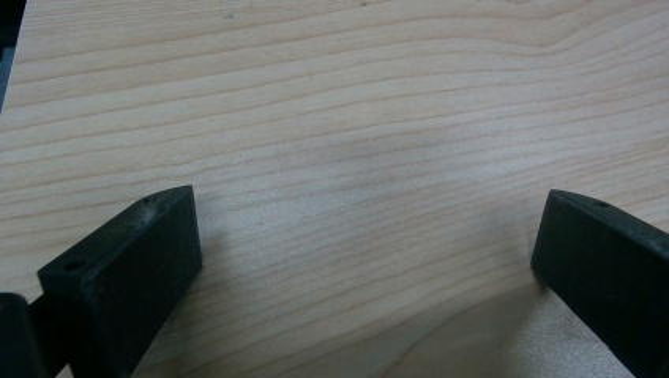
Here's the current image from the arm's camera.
Q: Distance from camera to the pale wood-grain table at pixel (332, 103): does it exceed 7.9 centimeters? Reply YES or NO.
A: YES
Q: Who is nearer to the camera, the spot at (133, 19) or the spot at (49, 218)?
A: the spot at (49, 218)
Q: Estimate how far from the lens the spot at (76, 221) is.
A: approx. 10.7 centimeters
Q: distance camera the spot at (401, 345)
A: approx. 9.3 centimeters
Q: What distance separates the spot at (431, 320) from the camera?
A: approx. 9.6 centimeters
Q: In this image, which is closer: the spot at (63, 29) or the spot at (71, 285)?
A: the spot at (71, 285)
Q: Please estimate how far the spot at (76, 221) lies from the pale wood-grain table at pixel (332, 103).
A: approx. 9.3 centimeters
